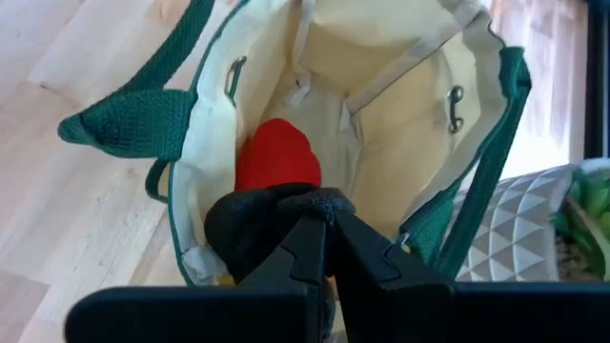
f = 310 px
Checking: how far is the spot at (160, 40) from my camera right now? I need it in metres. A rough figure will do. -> Its depth is about 0.26 m.
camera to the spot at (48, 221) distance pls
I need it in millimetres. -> Roughly 209 mm.
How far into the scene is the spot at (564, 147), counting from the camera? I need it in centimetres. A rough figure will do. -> The camera is 36 cm from the spot at (564, 147).
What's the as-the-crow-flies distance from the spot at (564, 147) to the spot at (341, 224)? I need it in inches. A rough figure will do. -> ~16 in
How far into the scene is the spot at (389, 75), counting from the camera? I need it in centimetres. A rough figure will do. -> The spot at (389, 75) sits about 23 cm away.
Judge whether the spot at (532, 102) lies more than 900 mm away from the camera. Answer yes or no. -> No.
